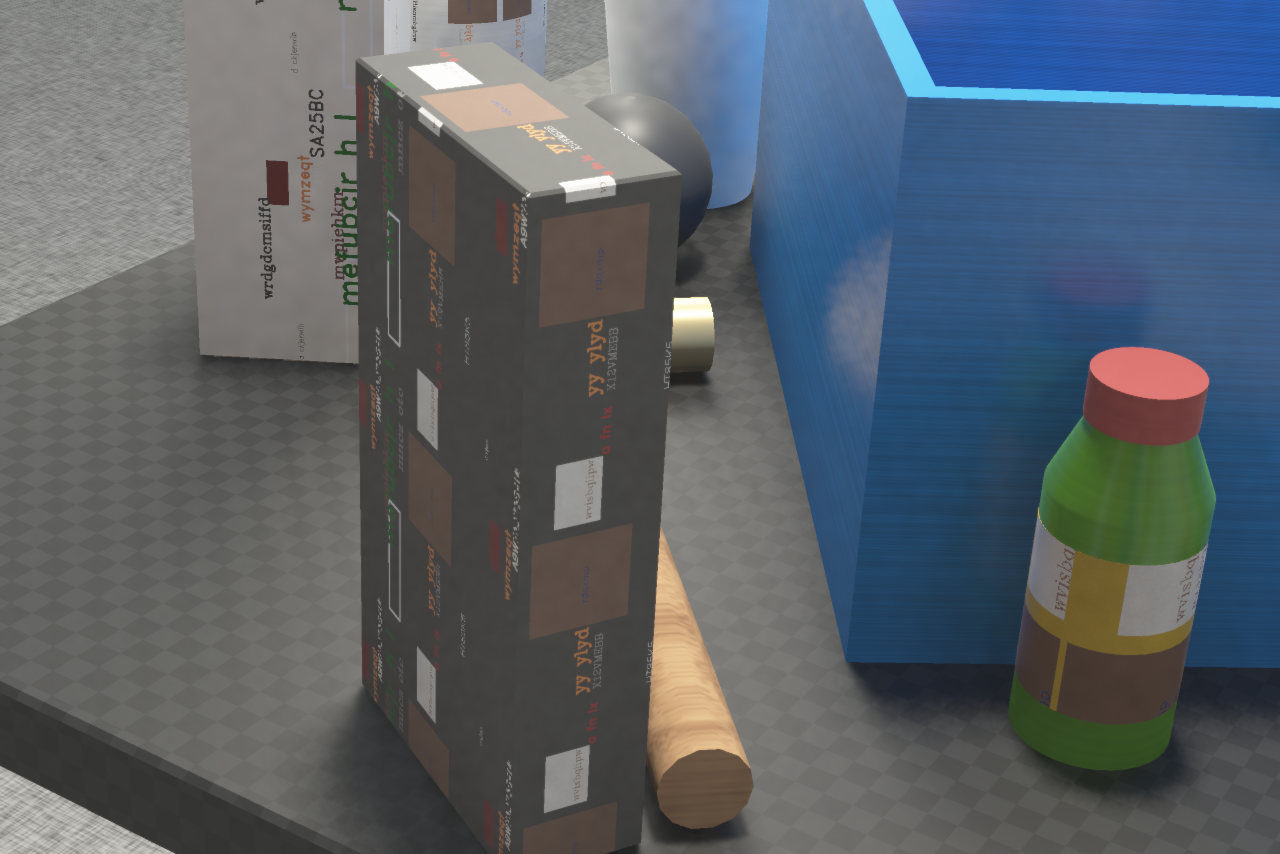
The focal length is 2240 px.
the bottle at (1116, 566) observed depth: 571 millimetres.
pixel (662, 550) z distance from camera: 645 millimetres.
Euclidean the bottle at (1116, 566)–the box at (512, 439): 172 millimetres.
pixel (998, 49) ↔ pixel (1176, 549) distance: 341 millimetres.
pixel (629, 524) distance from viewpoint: 514 millimetres.
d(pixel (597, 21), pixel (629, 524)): 3519 millimetres.
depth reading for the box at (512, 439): 493 millimetres.
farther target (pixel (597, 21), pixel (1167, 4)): Pixel (597, 21).
